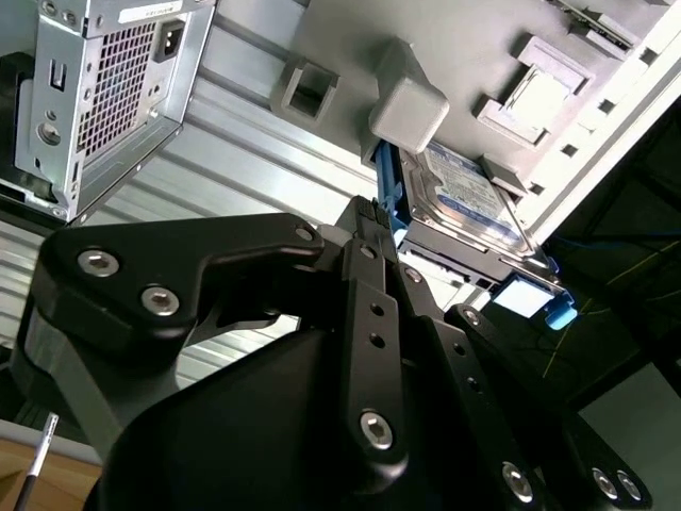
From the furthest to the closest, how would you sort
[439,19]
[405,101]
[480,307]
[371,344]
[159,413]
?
[480,307]
[439,19]
[405,101]
[371,344]
[159,413]

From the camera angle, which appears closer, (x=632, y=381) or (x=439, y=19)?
(x=439, y=19)

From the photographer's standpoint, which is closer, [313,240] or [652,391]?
[313,240]

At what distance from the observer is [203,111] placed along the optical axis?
0.338 meters

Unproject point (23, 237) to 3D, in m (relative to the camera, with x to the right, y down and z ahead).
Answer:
(-0.314, -0.016, 0.414)

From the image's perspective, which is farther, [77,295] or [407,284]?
[407,284]

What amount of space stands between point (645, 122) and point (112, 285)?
15.54 inches

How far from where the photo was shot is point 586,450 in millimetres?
87

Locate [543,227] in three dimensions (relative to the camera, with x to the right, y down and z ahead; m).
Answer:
(0.187, -0.024, 0.384)

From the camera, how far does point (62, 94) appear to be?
0.164 m

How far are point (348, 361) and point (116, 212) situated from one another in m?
0.387

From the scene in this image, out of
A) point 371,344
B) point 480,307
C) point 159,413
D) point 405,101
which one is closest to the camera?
point 159,413

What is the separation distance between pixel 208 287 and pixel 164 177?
1.040 feet

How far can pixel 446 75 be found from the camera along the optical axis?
1.011ft

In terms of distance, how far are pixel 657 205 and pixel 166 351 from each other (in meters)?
1.503

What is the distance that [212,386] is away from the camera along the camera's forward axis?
67 millimetres

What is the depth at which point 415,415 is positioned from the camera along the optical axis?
8.2 centimetres

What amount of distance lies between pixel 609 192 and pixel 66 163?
4.482 ft

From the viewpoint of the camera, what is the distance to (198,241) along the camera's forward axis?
0.297ft

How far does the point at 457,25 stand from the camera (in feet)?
0.951

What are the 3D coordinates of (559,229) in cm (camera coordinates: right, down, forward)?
(67.4, -7.4, 128.1)

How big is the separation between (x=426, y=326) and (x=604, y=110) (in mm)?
318

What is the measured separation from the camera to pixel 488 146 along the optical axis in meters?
0.336
